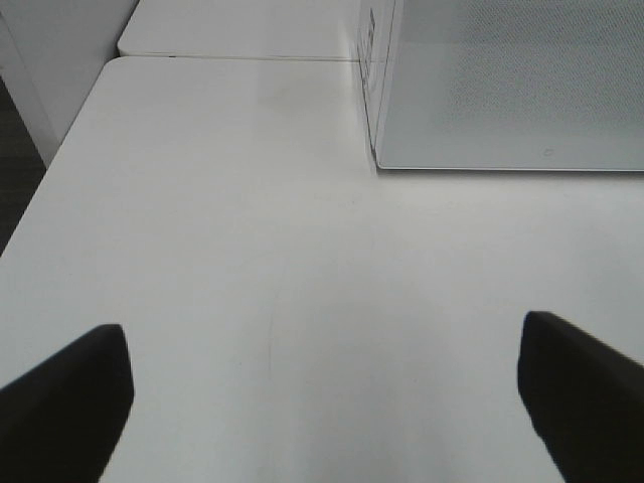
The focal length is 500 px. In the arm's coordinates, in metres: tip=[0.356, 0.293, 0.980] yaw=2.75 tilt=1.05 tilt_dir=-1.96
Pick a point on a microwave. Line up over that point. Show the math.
Microwave: at (503, 81)
Where the gripper would land: below the picture
Error right in the picture ≈ 0.162 m
Error up in the picture ≈ 0.312 m
Picture right, in the arm's axes = (cos(yaw), sin(yaw)) = (cos(2.75), sin(2.75)) = (-0.924, 0.382)
Picture up, in the arm's axes = (-sin(yaw), cos(yaw)) = (-0.382, -0.924)
Move = error right · picture right + error up · picture up = 0.162 · (-0.924, 0.382) + 0.312 · (-0.382, -0.924) = (-0.269, -0.226) m
Target = tip + move = (0.356, 0.293) + (-0.269, -0.226) = (0.087, 0.067) m
Length of the move = √((-0.269)² + (-0.226)²) = 0.351 m
Lined up already (within 0.02 m)? 0.351 ≥ 0.02, so no
